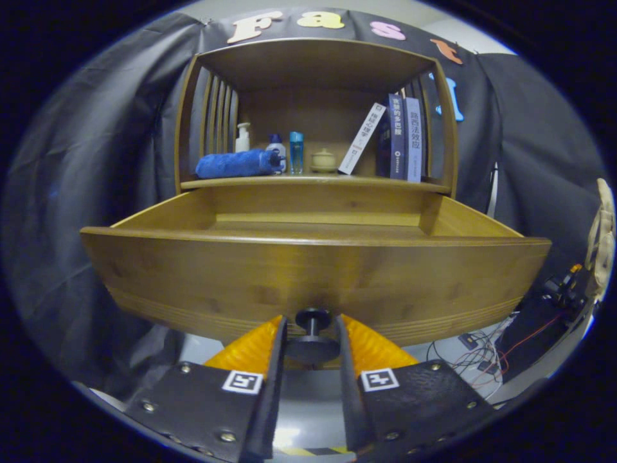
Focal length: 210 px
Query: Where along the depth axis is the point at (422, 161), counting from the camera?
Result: 429 millimeters
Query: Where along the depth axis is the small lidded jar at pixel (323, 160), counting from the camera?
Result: 547 millimeters
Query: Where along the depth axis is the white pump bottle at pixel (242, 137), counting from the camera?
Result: 539 millimeters
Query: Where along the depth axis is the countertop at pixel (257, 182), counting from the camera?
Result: 350 millimeters
